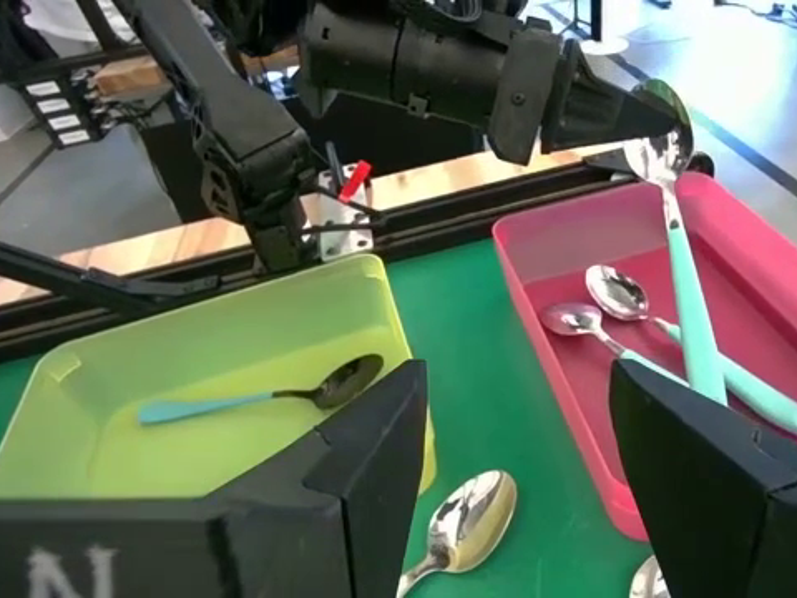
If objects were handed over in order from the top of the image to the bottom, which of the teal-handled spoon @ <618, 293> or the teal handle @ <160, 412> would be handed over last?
the teal handle

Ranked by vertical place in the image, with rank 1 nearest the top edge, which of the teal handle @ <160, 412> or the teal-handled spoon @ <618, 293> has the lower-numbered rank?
the teal-handled spoon

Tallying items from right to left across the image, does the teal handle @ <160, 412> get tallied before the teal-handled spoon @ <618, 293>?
no

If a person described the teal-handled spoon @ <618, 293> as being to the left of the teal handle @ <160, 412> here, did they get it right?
no

